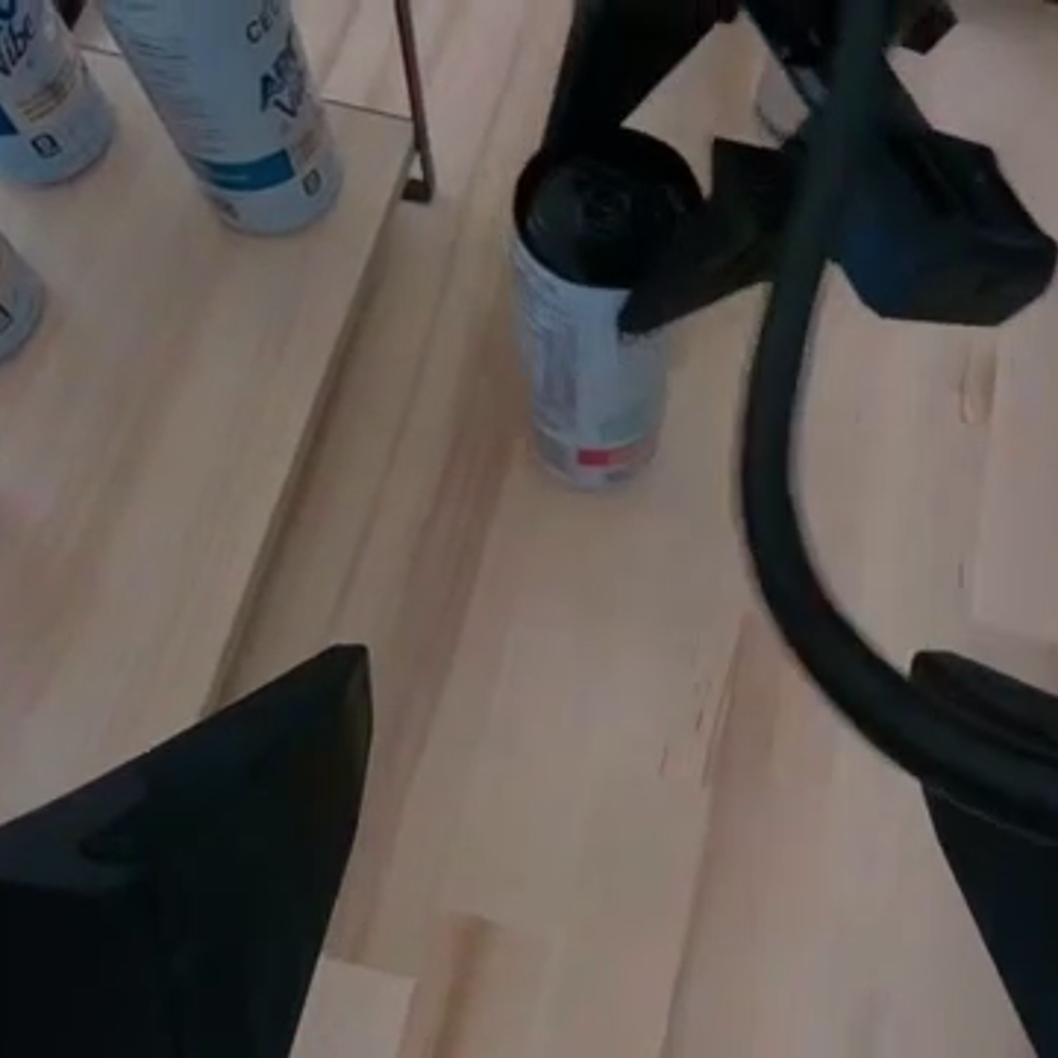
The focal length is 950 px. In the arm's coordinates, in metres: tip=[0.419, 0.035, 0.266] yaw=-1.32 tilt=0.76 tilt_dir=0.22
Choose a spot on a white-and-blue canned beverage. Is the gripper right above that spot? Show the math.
White-and-blue canned beverage: pixel (210, 48)
Where the gripper would land: (587, 875)
Offset right in the picture ≈ -0.123 m
Offset up in the picture ≈ 0.233 m
Picture right, in the arm's axes = (cos(yaw), sin(yaw)) = (cos(-1.32), sin(-1.32)) = (0.248, -0.969)
Picture up, in the arm's axes = (-sin(yaw), cos(yaw)) = (0.969, 0.248)
Move = offset right × picture right + offset up × picture up = -0.123 × (0.248, -0.969) + 0.233 × (0.969, 0.248) = (0.195, 0.177) m
Target = tip + move = (0.419, 0.035) + (0.195, 0.177) = (0.614, 0.212) m
Distance to move = √(0.195² + 0.177²) = 0.263 m
Lined up (within 0.02 m)? 0.263 ≥ 0.02, so no
